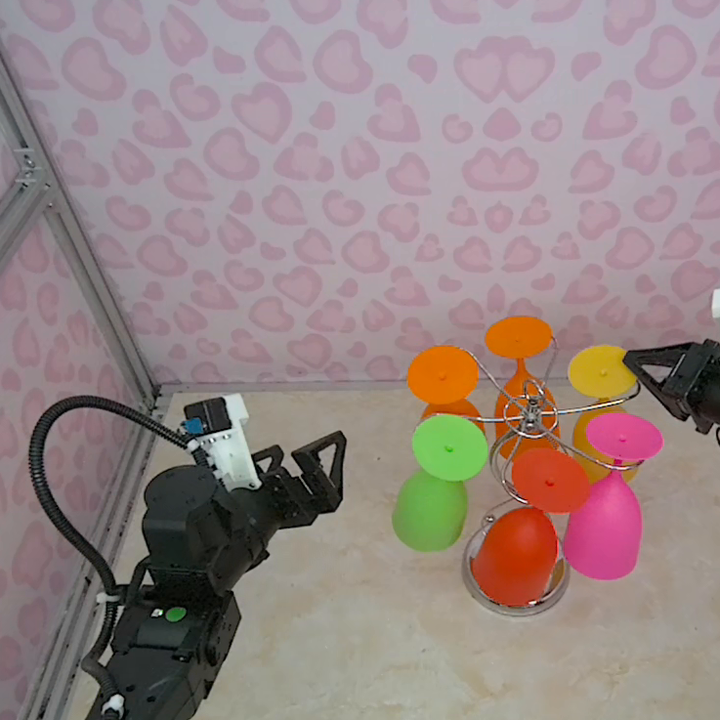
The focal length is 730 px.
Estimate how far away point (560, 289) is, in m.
1.124
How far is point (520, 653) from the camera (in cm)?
93.2
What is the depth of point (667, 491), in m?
1.091
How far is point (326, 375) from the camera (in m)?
1.254
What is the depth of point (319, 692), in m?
0.903
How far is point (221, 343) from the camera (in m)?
1.203
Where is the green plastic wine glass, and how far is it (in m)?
(448, 450), 0.713 m
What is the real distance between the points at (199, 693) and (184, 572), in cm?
9.4
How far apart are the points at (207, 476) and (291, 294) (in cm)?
59.3
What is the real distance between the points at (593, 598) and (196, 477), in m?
0.577
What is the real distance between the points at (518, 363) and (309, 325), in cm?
45.5
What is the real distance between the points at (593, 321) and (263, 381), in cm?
56.7
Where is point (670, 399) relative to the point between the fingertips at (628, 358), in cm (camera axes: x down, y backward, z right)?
4.9, 8.0, 2.2
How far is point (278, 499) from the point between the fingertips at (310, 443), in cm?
10.3
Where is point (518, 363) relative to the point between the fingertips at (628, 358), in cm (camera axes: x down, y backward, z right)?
-0.1, -6.2, -11.4
